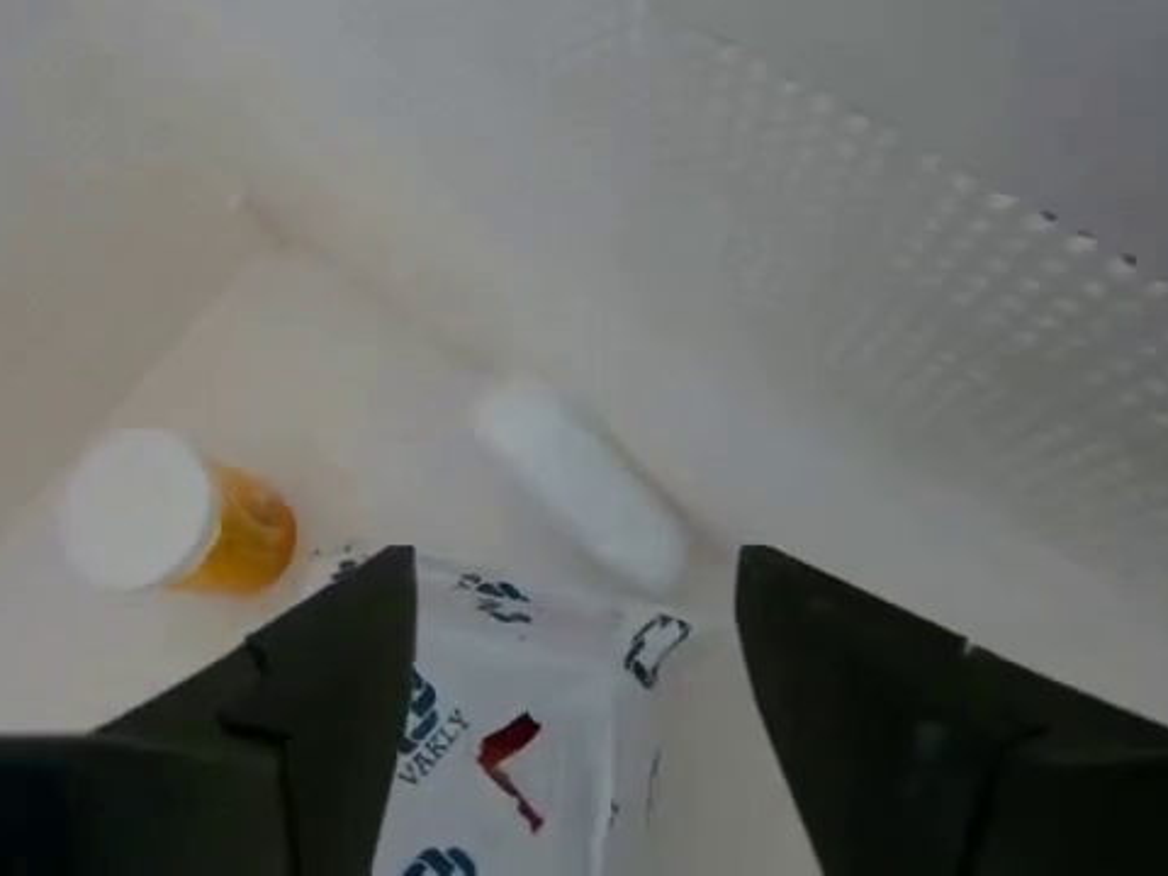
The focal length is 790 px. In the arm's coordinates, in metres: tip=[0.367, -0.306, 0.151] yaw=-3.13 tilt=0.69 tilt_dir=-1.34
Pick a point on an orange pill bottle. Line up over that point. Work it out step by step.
Orange pill bottle: pixel (173, 517)
Going straight down, the gripper lands at: (614, 642)
Gap right in the picture ≈ -0.117 m
Gap up in the picture ≈ 0.029 m
Picture right, in the arm's axes = (cos(yaw), sin(yaw)) = (cos(-3.13), sin(-3.13)) = (-1.000, -0.012)
Picture up, in the arm's axes = (-sin(yaw), cos(yaw)) = (0.012, -1.000)
Move = gap right · picture right + gap up · picture up = -0.117 · (-1.000, -0.012) + 0.029 · (0.012, -1.000) = (0.117, -0.028) m
Goal = tip + move = (0.367, -0.306) + (0.117, -0.028) = (0.484, -0.334) m
Length of the move = √(0.117² + (-0.028)²) = 0.120 m
Lined up already (within 0.02 m)? 0.120 ≥ 0.02, so no
